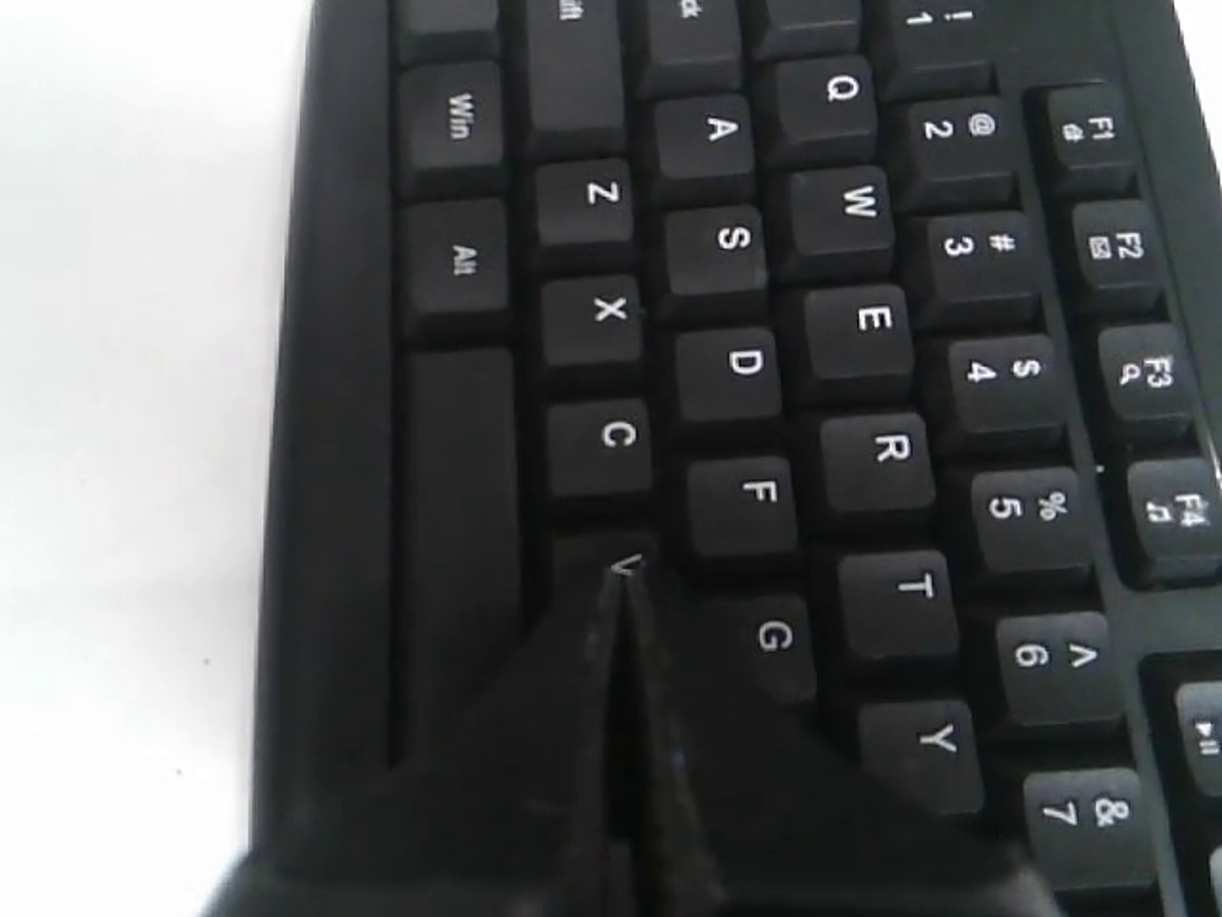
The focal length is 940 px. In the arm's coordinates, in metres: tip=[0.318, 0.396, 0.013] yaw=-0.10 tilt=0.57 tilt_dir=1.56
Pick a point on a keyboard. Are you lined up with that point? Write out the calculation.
Keyboard: at (841, 344)
Spot straight below the gripper: (622, 683)
Gap right in the picture ≈ 0.030 m
Gap up in the picture ≈ 0.047 m
Picture right, in the arm's axes = (cos(yaw), sin(yaw)) = (cos(-0.10), sin(-0.10)) = (0.995, -0.100)
Picture up, in the arm's axes = (-sin(yaw), cos(yaw)) = (0.100, 0.995)
Move = gap right × picture right + gap up × picture up = 0.030 × (0.995, -0.100) + 0.047 × (0.100, 0.995) = (0.035, 0.044) m
New position = tip + move = (0.318, 0.396) + (0.035, 0.044) = (0.353, 0.440) m
Length of the move = √(0.035² + 0.044²) = 0.056 m
Lined up (within 0.02 m)? 0.056 ≥ 0.02, so no
